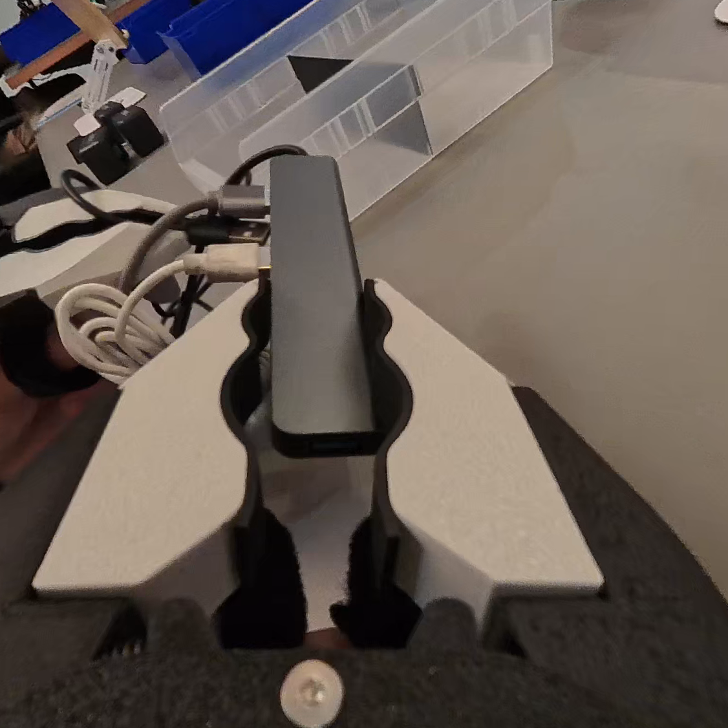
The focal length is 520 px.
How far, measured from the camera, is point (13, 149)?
185.3 cm

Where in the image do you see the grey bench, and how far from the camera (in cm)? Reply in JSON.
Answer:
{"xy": [676, 252], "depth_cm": 26.9}

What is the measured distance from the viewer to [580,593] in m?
0.067

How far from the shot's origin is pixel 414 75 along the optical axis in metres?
0.358

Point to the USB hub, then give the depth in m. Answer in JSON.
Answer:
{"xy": [317, 306], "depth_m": 0.147}

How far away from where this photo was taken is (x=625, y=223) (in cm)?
29.4

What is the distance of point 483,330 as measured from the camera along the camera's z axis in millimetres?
283

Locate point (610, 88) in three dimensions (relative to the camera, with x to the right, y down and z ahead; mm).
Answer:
(175, -204, 383)

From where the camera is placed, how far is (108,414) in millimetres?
85

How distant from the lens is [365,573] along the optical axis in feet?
0.727

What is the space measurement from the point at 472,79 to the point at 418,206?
0.363 feet

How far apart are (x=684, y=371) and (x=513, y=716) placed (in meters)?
0.215

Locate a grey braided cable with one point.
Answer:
[233,200]

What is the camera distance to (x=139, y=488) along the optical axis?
0.074 metres

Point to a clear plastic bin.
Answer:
(407,37)

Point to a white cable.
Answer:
(225, 262)

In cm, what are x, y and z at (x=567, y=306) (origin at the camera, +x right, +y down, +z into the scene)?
(10.0, -3.2, 27.2)
